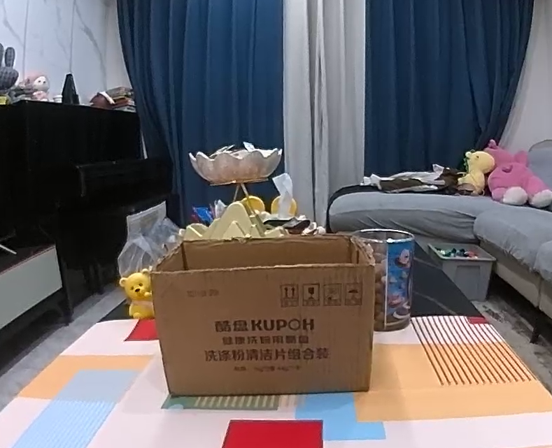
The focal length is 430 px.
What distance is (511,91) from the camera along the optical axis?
2753mm

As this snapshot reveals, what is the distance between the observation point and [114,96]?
2852mm

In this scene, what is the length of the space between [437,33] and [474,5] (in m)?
0.395

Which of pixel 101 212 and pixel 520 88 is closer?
pixel 101 212

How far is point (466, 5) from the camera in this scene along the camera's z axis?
2.689 meters

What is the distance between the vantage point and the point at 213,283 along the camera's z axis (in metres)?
0.432

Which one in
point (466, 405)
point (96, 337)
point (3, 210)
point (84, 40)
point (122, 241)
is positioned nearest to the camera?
point (466, 405)

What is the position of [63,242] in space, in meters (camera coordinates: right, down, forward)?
(-1.024, 0.031, 1.913)

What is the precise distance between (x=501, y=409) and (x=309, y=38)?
288.3 centimetres

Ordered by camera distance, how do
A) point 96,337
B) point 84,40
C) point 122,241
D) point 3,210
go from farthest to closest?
point 84,40
point 122,241
point 3,210
point 96,337

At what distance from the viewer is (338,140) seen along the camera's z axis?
9.706 ft

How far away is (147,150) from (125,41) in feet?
2.982

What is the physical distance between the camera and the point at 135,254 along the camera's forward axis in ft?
2.627

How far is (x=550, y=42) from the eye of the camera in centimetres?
259.3

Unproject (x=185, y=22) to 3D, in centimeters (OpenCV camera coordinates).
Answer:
(-67.9, -151.4, 288.1)

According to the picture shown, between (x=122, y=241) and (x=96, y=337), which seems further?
(x=122, y=241)

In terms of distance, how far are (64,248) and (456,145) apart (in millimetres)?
2538

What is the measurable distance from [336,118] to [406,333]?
8.227ft

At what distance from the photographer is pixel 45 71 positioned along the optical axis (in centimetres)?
232.9

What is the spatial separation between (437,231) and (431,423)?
6.109 feet

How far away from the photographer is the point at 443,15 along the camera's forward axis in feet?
8.958

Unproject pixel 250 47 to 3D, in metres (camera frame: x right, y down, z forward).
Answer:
(-0.205, -1.264, 2.873)

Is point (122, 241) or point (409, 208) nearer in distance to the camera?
point (409, 208)
